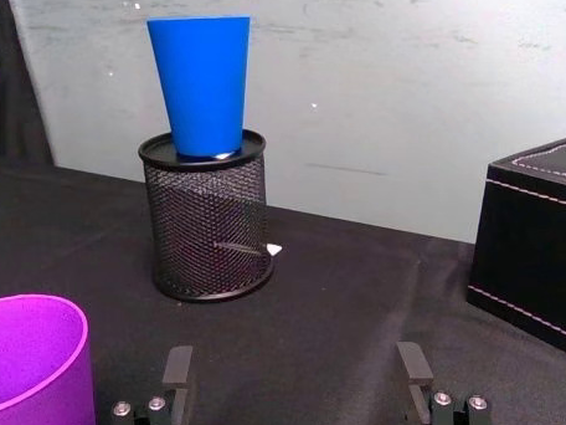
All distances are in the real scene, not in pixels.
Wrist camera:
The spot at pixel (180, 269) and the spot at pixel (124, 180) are 26cm apart.
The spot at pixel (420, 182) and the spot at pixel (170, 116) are 46cm apart.
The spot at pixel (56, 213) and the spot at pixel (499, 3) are 53cm apart.
